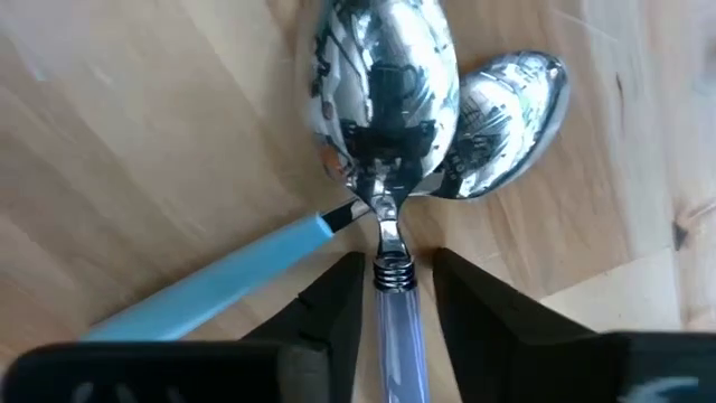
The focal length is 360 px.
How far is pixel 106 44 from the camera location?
7.8 cm

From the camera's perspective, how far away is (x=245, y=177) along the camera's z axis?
0.315 feet

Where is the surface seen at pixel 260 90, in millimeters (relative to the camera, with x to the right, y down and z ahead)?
(-25, -27, 86)

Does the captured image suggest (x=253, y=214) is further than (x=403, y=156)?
Yes

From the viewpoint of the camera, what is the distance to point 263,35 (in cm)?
8.1

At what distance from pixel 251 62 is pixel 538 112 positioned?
68 mm

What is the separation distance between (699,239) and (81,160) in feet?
0.617

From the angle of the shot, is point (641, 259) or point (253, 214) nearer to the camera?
point (253, 214)

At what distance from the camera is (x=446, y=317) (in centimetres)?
9.0

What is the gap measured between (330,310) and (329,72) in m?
0.045

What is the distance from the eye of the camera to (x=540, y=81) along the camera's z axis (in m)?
0.085

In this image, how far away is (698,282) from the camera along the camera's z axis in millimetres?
131

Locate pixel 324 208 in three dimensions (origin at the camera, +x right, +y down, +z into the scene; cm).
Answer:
(-1.1, 0.2, 10.3)

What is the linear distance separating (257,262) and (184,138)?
0.122 feet

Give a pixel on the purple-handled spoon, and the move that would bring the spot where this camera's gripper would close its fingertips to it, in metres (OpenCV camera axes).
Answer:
[392,213], offset (-0.004, -0.016, -0.026)

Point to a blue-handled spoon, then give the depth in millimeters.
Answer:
(229, 274), 101 millimeters

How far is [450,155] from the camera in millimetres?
84

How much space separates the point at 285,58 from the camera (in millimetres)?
83

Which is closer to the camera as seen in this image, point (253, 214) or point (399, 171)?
point (399, 171)
